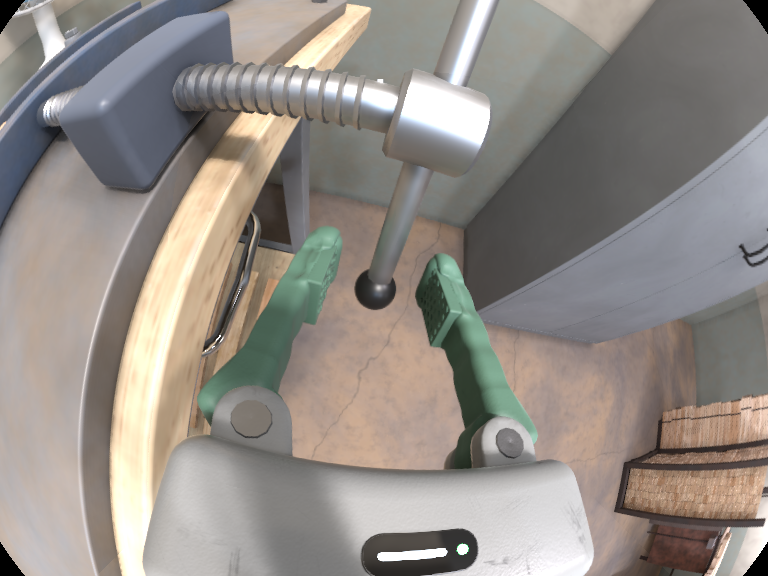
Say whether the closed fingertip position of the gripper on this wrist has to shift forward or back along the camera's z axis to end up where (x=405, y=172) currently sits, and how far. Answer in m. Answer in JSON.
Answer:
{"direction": "back", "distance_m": 0.040}

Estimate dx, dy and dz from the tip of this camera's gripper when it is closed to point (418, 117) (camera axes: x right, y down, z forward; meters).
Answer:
(0.011, -0.039, -0.066)

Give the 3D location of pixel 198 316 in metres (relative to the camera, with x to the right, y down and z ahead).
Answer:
(-0.082, 0.013, 0.103)

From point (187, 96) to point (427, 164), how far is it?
93 mm

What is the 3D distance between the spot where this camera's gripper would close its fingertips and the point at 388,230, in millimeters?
27

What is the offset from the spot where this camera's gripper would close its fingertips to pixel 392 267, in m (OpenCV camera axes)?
(0.005, 0.001, -0.010)

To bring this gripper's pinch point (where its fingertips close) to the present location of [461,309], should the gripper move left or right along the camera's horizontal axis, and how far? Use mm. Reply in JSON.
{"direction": "right", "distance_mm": 32}

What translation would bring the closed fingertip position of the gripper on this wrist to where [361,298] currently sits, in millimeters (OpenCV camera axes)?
(-10, 15, -1)

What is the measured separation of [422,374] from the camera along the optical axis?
1003 millimetres

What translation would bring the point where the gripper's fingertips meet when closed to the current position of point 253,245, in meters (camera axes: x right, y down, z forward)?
(-0.100, -0.023, 0.063)

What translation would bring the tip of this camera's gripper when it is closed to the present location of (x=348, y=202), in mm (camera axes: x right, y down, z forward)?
(-156, -369, 1050)

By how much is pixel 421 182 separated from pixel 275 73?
0.065 m

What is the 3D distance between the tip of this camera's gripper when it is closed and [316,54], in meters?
0.181

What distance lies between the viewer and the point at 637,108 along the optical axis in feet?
1.082

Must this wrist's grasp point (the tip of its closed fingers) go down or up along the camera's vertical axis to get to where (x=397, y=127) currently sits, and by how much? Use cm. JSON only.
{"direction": "up", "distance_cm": 3.7}

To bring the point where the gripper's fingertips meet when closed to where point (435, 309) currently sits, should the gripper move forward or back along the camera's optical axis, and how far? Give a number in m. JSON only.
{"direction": "back", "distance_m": 0.019}

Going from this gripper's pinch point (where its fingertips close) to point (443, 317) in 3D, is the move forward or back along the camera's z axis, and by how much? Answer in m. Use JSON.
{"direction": "back", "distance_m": 0.028}

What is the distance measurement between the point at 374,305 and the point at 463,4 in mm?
131

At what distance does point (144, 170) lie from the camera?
0.217 feet

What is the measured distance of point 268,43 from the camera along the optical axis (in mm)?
124
